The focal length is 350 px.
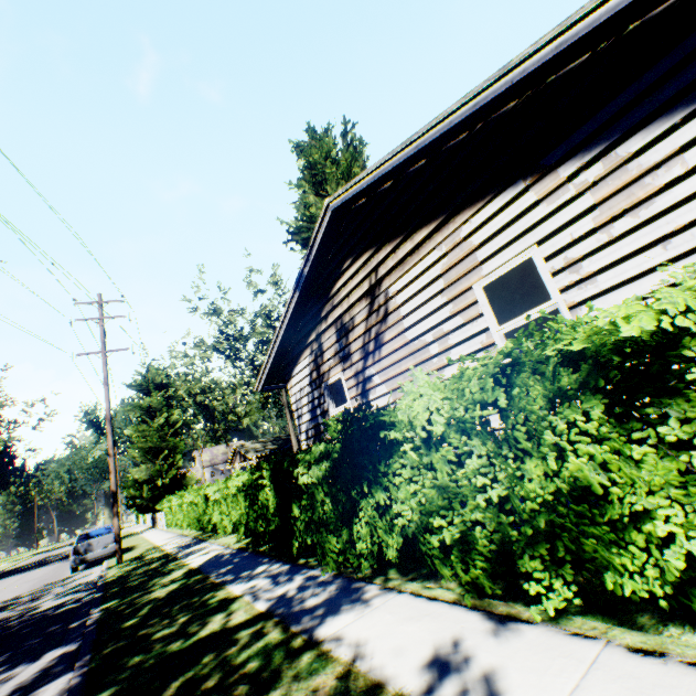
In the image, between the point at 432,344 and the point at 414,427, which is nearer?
the point at 414,427

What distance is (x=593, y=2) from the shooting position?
3.35 m

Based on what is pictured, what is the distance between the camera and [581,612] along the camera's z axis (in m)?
2.98

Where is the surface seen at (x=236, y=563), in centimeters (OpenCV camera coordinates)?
(-255, 490, 807)

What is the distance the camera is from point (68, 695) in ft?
12.6

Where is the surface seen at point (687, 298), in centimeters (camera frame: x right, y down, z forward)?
(199, -29, 208)

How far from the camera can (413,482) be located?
168 inches

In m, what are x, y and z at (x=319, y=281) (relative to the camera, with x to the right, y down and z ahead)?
(-0.74, -1.70, 9.01)

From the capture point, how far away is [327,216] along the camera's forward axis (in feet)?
24.8

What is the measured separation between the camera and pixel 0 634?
804 cm

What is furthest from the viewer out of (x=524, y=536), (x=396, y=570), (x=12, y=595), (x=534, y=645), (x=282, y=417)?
(x=282, y=417)

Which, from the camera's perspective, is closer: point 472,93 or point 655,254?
point 655,254

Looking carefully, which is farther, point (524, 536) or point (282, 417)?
point (282, 417)

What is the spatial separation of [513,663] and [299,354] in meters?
8.37

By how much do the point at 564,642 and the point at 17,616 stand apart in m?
13.9

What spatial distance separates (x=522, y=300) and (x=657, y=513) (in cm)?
779

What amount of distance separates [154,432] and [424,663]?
123ft

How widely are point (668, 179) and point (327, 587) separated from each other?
6.23 meters

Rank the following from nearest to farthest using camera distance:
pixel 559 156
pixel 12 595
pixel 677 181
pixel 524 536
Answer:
pixel 524 536 < pixel 677 181 < pixel 559 156 < pixel 12 595

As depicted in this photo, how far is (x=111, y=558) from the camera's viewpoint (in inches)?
641

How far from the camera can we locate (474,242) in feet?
17.2

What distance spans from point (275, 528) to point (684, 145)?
334 inches

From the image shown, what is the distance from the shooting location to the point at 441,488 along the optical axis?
371 centimetres
